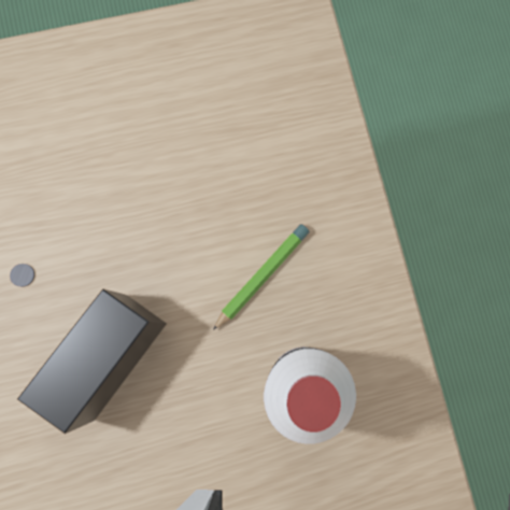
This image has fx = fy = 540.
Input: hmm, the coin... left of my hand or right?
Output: Left
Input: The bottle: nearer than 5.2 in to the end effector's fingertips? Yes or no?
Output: No
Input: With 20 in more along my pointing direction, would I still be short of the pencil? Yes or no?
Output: No
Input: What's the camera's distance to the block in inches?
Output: Approximately 14.1 in
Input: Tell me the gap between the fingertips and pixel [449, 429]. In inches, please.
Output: Approximately 12.5 in
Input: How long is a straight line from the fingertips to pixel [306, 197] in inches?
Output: Approximately 13.1 in
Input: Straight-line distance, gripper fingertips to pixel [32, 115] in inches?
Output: Approximately 17.0 in
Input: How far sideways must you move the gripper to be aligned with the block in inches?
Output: 6.5 in to the left
